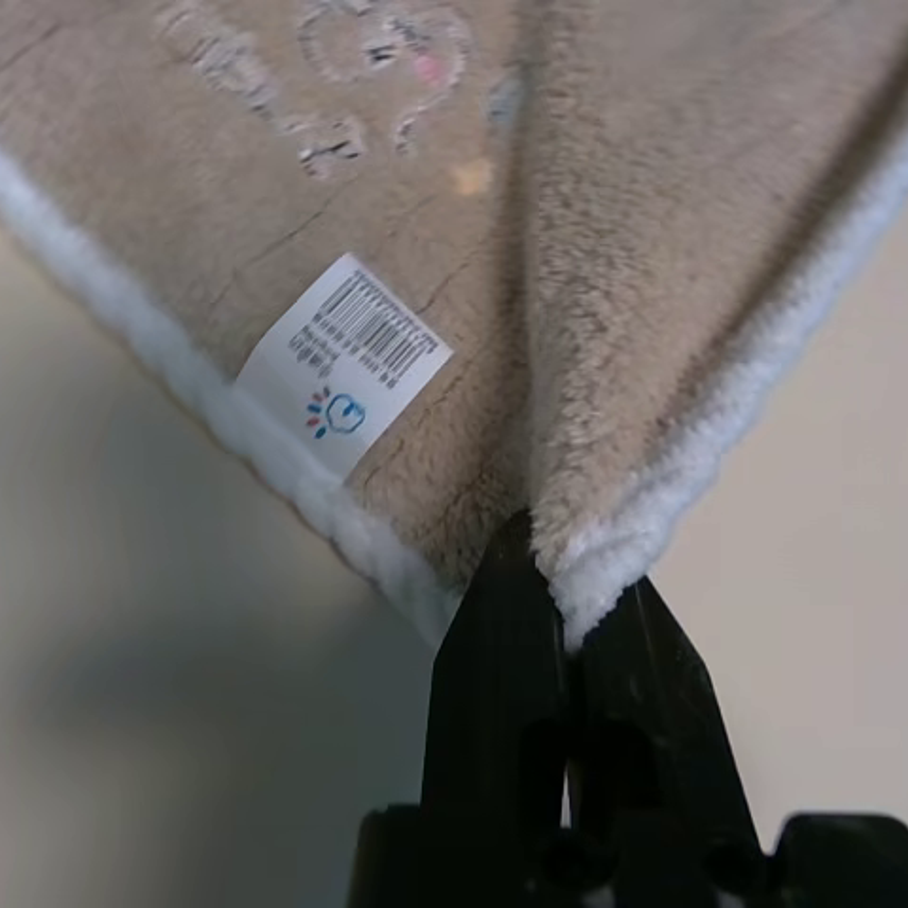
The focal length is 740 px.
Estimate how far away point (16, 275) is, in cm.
11.8
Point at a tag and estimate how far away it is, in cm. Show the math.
Location: (339, 362)
Edge pixels: (288, 424), (400, 302)
Size in the image = sqrt((400 - 288)^2 + (424 - 302)^2) = 166 px
Physical size: about 2.6 cm
Distance from the camera = focal length * physical size / size in the image = 740 * 2.6 / 166 = 11.6 cm
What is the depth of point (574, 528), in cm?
9.7
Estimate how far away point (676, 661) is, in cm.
8.2
